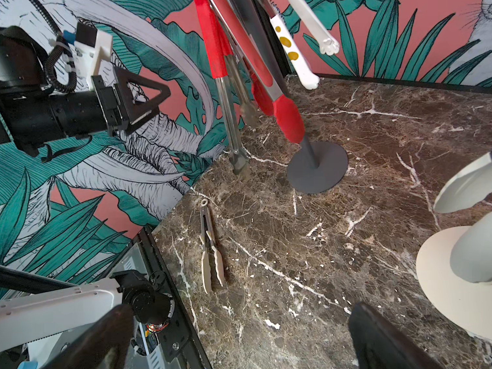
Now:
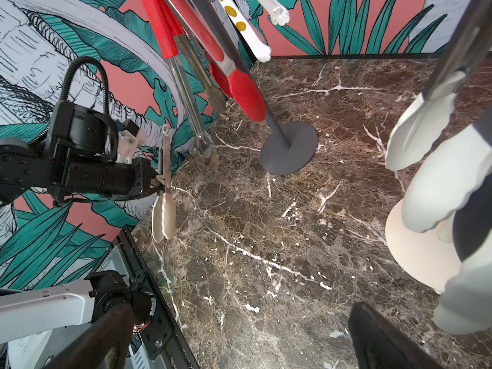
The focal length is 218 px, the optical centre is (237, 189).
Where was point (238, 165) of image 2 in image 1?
[263, 178]
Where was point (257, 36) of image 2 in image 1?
[307, 66]
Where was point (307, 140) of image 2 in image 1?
[336, 161]
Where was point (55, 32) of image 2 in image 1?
hidden
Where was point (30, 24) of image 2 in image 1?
hidden
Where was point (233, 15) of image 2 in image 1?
[288, 46]
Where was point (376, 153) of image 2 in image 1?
[409, 183]
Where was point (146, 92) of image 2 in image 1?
[180, 99]
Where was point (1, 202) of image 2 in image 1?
moved
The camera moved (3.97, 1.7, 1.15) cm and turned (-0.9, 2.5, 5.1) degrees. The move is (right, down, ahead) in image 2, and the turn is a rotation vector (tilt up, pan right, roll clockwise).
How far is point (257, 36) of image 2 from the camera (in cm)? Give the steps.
Match in image 1: (307, 66)
Lens distortion: small, but non-square pixels can throw off triangulation
Estimated depth ≈ 27.0 cm
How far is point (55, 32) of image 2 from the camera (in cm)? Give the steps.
Match in image 1: hidden, so can't triangulate
Estimated depth ≈ 47.6 cm
